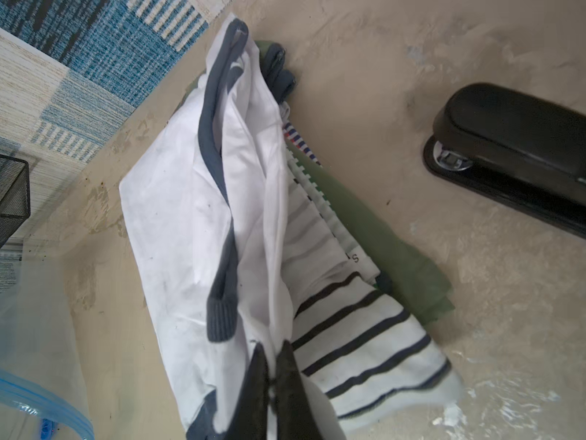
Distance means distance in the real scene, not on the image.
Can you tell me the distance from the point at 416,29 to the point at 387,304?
0.225 metres

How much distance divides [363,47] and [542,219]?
0.199m

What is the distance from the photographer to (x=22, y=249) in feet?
2.119

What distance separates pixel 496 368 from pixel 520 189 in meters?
0.108

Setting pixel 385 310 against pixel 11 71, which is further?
pixel 11 71

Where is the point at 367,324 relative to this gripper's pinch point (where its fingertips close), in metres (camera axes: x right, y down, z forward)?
(0.054, 0.010, 0.062)

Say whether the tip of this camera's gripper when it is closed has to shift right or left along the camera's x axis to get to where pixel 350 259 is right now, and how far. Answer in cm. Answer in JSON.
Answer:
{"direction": "right", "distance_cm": 4.8}

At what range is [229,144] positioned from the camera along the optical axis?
0.623 ft

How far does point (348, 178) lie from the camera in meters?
0.235

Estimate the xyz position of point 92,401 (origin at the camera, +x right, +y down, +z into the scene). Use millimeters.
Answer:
(-320, 270, 368)

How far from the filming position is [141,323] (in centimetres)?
34.3

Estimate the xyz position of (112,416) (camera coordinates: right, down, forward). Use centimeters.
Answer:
(-26.7, 26.9, 34.2)

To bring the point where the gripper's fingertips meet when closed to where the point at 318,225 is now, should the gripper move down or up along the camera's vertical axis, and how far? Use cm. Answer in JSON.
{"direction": "up", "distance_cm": 4.6}

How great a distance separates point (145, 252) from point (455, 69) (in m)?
0.339

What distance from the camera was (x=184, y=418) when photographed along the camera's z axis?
0.674 feet

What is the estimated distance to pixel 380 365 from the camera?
152mm

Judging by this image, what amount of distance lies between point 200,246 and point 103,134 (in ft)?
1.503

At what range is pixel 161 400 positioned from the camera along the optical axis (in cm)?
30.1

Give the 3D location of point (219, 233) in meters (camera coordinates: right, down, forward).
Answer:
(-0.065, 0.010, 0.210)

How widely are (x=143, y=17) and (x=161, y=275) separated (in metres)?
0.361

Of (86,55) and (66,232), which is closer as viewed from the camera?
(86,55)

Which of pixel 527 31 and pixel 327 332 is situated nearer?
pixel 327 332

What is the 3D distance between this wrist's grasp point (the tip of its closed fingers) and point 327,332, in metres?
0.080

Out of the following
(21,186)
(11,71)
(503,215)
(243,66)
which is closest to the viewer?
(503,215)

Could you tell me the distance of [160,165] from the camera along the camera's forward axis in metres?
0.283

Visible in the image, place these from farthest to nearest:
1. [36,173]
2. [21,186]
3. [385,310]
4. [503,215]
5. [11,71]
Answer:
[36,173]
[21,186]
[11,71]
[503,215]
[385,310]

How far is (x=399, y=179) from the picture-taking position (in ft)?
0.705
